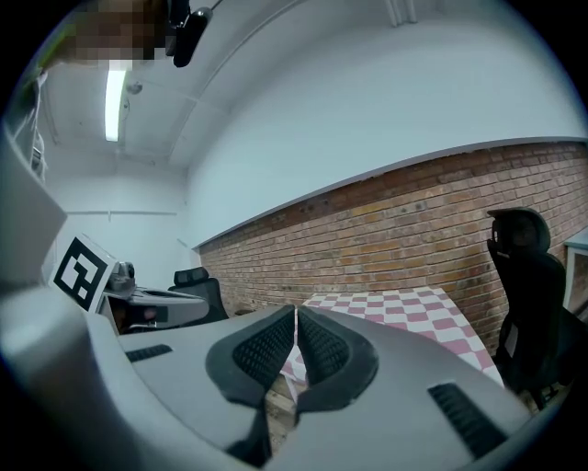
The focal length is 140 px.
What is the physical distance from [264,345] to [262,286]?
1346 mm

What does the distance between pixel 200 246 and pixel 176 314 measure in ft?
8.558

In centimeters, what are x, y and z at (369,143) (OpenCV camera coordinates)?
(39.4, -49.3, 61.1)

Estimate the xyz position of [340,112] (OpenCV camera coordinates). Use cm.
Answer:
(27.7, -76.9, 67.5)

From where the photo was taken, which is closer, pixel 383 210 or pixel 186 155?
pixel 383 210

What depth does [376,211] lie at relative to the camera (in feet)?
2.430

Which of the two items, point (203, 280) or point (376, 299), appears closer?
point (376, 299)

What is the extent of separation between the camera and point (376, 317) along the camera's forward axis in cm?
49.8

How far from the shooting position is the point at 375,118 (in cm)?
57.2

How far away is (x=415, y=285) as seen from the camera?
61.6 centimetres

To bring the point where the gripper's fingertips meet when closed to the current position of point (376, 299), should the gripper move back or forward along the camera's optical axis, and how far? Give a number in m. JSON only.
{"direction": "forward", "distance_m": 0.549}

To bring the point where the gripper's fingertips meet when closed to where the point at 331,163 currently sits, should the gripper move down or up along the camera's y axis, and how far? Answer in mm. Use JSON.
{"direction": "up", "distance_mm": 476}

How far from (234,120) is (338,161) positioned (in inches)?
58.76

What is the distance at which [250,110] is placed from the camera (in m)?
1.144

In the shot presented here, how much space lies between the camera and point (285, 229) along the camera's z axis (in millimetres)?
1118

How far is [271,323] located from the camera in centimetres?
7.8

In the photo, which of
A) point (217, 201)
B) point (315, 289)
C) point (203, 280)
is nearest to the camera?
point (315, 289)

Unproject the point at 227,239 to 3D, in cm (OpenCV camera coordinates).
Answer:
(-85.6, 4.0, 164.3)

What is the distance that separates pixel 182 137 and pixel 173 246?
6.077 feet

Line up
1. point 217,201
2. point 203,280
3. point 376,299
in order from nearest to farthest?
point 376,299, point 203,280, point 217,201

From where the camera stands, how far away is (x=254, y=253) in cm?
135.3

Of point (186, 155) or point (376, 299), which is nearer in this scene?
point (376, 299)

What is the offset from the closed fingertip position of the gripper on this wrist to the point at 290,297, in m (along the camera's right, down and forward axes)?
(-0.035, 0.459, 1.004)

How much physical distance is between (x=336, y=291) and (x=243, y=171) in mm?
1275

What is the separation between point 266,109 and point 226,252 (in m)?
1.656

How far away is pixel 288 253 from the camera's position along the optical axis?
3.649ft

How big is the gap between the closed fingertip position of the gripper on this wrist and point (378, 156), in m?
0.797
